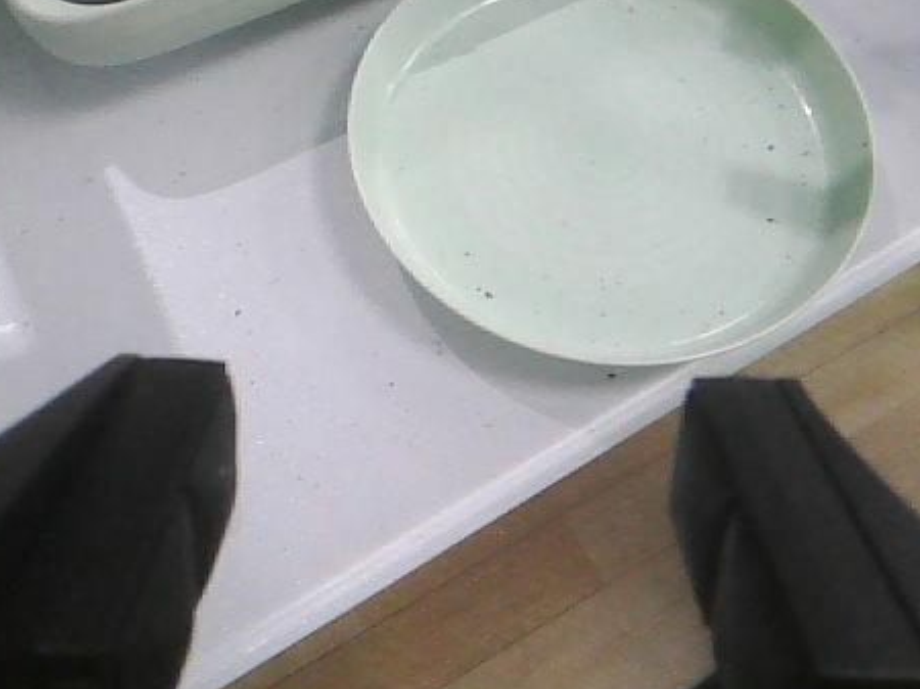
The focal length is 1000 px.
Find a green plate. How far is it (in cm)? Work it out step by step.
Position in the image: (612, 150)
Opposite edges: (350, 147), (869, 147)
Apparent span = 869 − 350 = 519 px
Real span ≈ 18.4 cm
Distance from the camera = focal length × real span / apparent span = 1000 × 18.4 / 519 = 35.5 cm
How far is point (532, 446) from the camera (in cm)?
32.0
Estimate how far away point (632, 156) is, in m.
0.37
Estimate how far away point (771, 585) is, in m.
0.08
